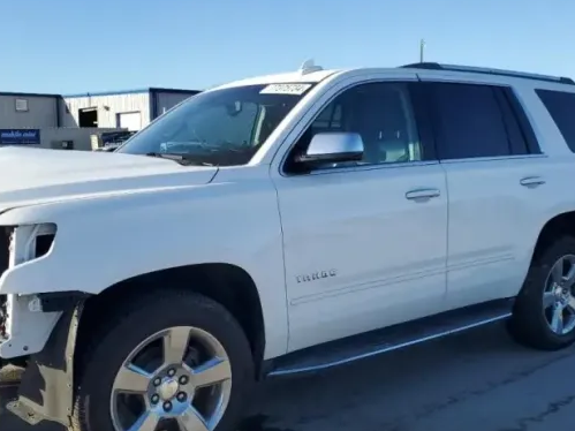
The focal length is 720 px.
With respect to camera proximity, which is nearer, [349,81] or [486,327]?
[349,81]

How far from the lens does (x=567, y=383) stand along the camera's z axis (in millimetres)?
4864

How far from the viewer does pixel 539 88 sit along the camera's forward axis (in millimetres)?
5700

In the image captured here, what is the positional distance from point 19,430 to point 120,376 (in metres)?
1.18

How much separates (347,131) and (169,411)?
1.86m

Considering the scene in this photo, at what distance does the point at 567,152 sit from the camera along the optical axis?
5.61m

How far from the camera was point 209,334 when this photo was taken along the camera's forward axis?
11.3 ft

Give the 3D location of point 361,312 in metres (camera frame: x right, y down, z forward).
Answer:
(0.42, 0.55, 4.10)

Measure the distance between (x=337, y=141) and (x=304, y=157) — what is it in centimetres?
19

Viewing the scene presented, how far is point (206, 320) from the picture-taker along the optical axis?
134 inches

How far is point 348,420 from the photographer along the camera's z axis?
4.18 meters

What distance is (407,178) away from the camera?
4.33 m

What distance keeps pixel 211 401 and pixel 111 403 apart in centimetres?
58

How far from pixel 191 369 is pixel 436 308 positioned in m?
1.82

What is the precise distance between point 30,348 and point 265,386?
6.74 ft

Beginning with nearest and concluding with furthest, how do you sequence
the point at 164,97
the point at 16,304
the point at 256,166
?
1. the point at 16,304
2. the point at 256,166
3. the point at 164,97

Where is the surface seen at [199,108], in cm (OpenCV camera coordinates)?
(-58, -70, 474)

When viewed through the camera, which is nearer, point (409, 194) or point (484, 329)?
point (409, 194)

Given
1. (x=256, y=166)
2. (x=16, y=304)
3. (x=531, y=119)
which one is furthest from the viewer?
(x=531, y=119)

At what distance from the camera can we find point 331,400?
450 centimetres

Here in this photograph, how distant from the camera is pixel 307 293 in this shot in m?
3.80

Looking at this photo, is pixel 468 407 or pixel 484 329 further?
pixel 484 329

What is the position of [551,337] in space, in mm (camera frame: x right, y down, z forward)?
(1984, 915, 5463)
